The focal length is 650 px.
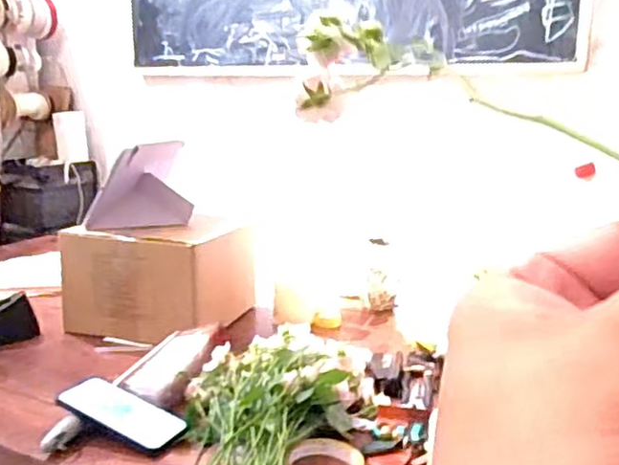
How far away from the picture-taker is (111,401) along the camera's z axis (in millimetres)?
863

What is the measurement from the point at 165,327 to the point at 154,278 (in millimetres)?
87

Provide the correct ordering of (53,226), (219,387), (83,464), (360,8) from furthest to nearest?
(53,226) > (360,8) > (219,387) > (83,464)

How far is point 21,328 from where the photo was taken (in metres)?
1.14

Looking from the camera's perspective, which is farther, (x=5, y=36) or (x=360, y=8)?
(x=5, y=36)

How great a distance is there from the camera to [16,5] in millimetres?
2341

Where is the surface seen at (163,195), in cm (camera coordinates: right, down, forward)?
(-28.5, -7.2, 126.3)

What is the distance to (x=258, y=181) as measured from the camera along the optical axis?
4.409 feet

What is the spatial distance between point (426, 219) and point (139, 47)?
144.2 centimetres

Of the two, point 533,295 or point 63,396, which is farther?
point 63,396

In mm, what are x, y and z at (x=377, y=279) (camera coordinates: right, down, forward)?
(139, 96, 1326)

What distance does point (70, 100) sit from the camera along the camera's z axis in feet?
8.27

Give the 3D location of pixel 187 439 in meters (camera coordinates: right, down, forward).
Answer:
(-0.155, 0.265, 0.834)

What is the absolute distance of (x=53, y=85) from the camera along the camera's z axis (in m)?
2.48

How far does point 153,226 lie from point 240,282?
0.657 feet

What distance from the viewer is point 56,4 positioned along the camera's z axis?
246.2cm

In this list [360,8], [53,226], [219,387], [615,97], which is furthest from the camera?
[53,226]

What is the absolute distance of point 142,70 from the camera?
7.580ft

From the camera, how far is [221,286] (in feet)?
3.88

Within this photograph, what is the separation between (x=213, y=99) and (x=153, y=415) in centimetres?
140.5

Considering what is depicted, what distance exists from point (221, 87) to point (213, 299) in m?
1.11

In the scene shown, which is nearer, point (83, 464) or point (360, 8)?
point (83, 464)

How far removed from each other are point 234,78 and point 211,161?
2.706 feet
